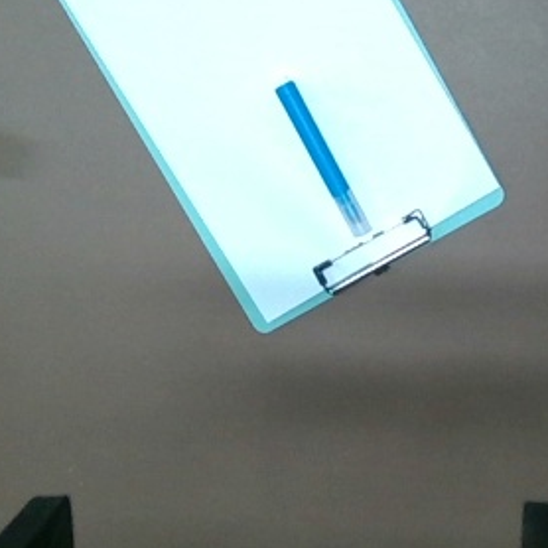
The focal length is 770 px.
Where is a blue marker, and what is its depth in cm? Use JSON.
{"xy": [292, 97], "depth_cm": 56.5}
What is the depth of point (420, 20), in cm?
57.2
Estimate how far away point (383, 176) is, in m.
0.586
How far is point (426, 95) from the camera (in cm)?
57.7
